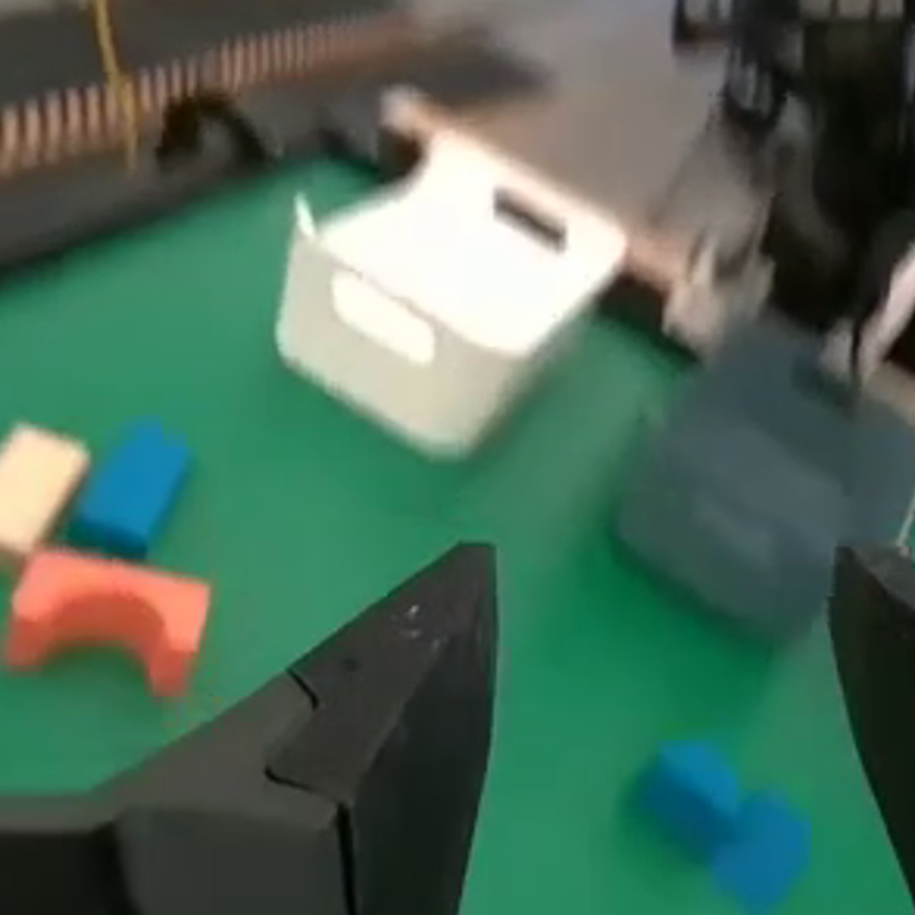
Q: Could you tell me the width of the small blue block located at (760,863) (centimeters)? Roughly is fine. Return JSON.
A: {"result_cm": 3}
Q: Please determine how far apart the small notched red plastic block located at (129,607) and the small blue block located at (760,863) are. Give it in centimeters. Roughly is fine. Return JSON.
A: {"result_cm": 26}
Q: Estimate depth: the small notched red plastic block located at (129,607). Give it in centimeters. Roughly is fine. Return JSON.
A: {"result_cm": 35}
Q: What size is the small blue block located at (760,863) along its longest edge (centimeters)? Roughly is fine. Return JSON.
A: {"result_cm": 4}
